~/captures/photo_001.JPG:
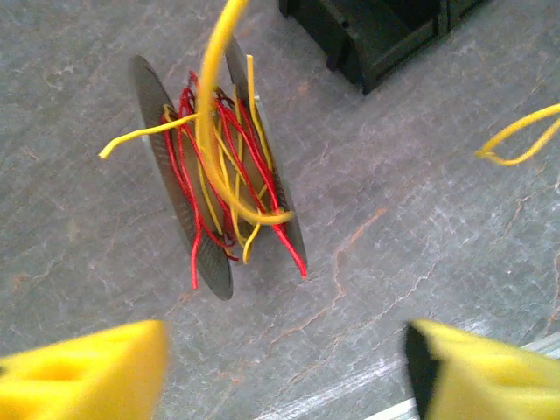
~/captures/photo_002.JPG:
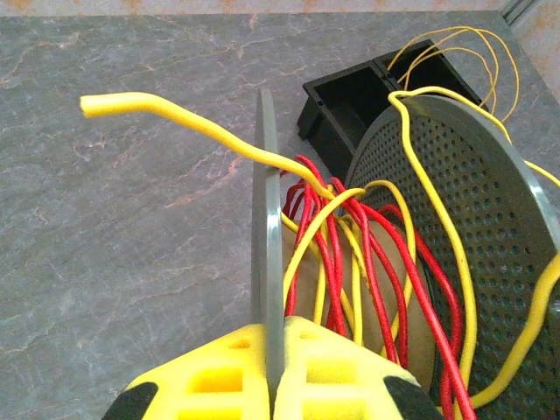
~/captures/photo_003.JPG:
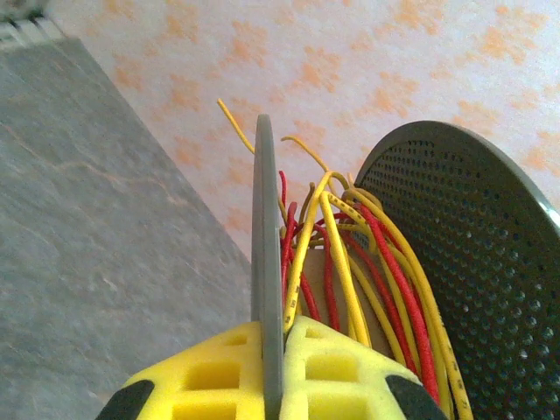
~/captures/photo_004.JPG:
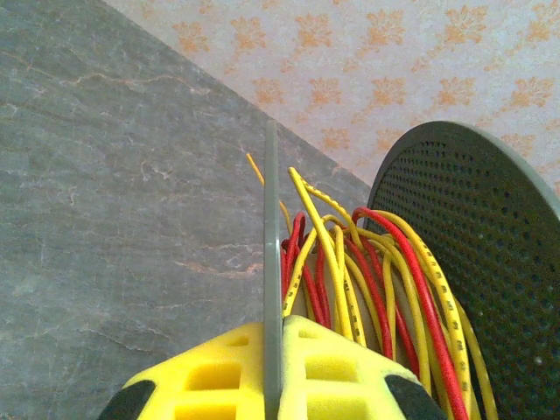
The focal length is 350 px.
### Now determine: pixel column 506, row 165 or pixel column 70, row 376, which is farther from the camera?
pixel column 70, row 376

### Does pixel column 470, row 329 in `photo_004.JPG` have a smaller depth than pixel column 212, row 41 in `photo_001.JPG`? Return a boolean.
True

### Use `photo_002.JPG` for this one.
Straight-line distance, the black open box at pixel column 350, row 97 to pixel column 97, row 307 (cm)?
43.7

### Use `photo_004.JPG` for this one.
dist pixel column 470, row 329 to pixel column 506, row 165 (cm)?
5.1

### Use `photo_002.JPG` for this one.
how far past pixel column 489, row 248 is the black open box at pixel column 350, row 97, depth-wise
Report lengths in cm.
42.1

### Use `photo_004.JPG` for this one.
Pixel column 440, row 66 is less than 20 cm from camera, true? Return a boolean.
False

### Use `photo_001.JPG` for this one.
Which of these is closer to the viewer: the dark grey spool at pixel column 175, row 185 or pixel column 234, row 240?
dark grey spool at pixel column 175, row 185

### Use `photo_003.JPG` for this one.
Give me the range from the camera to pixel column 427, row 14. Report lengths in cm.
35.2

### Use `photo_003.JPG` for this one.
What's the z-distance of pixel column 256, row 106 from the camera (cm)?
47.0

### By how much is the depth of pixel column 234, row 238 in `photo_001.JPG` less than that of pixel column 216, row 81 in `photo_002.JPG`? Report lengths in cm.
23.2

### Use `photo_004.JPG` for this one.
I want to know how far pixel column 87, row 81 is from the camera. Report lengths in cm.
43.8

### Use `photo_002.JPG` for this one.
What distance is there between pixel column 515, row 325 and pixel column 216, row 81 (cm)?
48.7

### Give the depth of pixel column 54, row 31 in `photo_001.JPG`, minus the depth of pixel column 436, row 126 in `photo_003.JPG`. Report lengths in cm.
28.1

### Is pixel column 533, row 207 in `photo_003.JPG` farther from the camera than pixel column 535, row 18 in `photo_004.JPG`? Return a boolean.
False

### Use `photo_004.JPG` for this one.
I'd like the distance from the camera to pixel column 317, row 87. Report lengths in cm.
54.0

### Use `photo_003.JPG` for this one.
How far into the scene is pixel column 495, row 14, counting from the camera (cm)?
33.5

